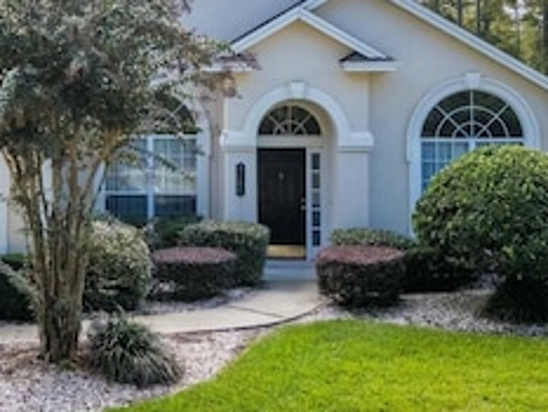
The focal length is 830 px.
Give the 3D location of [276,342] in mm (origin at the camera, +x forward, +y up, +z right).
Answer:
(10463, -1659, -14)

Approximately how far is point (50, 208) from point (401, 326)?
523cm

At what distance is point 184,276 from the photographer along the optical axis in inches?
502

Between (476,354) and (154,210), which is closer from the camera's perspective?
(476,354)

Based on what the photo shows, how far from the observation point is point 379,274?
1244 centimetres

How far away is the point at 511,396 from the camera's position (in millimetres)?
8873

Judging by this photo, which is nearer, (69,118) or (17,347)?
(69,118)

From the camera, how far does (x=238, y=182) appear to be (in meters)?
15.3

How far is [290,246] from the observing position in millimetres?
16663

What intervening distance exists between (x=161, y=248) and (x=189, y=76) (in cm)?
612

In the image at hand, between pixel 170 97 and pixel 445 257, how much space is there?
5649 millimetres

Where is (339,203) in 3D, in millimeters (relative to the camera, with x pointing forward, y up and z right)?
(15612, 57, 1121)

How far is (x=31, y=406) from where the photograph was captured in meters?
7.78

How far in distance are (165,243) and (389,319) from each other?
429 centimetres

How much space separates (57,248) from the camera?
347 inches

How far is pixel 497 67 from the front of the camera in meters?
16.2

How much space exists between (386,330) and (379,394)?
2700mm

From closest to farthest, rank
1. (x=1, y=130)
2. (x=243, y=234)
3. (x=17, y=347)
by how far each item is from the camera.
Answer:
1. (x=1, y=130)
2. (x=17, y=347)
3. (x=243, y=234)

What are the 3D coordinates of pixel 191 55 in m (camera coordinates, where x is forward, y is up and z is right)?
(8.45, 1.54, -0.85)

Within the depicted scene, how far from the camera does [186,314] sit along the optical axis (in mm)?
11985

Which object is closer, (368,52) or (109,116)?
(109,116)

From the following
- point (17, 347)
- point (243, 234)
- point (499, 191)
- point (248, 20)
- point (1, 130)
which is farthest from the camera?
point (248, 20)

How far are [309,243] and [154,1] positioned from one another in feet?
29.1
